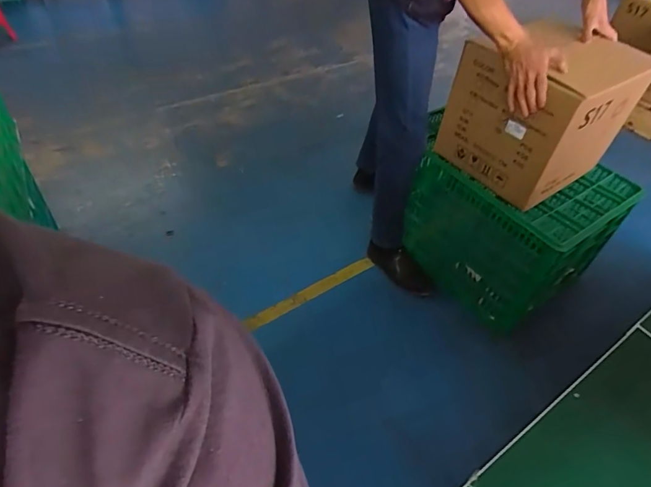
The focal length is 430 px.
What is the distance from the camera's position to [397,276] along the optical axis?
4.661ft

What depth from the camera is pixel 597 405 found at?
1.362 ft

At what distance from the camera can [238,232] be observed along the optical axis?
2047 millimetres

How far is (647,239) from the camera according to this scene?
1810 millimetres

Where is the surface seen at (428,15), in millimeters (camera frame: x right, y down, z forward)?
(223, -492, 936)

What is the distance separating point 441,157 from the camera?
128.3cm

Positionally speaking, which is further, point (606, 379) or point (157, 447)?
point (606, 379)

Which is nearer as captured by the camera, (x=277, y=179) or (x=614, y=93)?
(x=614, y=93)

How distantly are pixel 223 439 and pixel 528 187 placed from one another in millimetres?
1122

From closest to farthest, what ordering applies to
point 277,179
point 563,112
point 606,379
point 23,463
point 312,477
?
point 23,463 → point 606,379 → point 563,112 → point 312,477 → point 277,179

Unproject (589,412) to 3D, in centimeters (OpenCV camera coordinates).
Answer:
(25.3, 16.2, 41.0)

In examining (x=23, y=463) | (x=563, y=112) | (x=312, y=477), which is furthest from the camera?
(x=312, y=477)

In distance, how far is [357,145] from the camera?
6.416ft

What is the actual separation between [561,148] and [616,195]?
365mm

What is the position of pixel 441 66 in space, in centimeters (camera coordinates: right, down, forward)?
(65.1, -99.4, 243.0)

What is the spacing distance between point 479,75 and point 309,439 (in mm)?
1034

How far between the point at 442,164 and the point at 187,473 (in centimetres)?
125.8

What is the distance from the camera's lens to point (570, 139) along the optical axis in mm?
1000

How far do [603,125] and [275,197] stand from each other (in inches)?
50.70

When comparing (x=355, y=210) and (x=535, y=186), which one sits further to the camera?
(x=355, y=210)

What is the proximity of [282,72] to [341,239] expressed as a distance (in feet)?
3.50

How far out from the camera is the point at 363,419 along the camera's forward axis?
1139 mm

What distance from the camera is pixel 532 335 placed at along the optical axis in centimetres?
126.2
